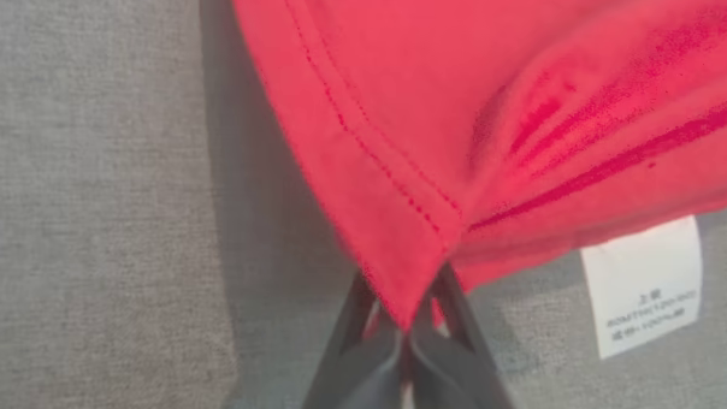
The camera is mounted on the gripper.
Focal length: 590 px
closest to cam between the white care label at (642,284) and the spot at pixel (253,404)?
spot at pixel (253,404)
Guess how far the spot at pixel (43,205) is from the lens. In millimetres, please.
152
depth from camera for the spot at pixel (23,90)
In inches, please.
6.2
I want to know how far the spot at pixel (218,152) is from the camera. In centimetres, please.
17.0
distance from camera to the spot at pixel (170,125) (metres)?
0.168
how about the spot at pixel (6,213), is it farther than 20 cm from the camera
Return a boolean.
false
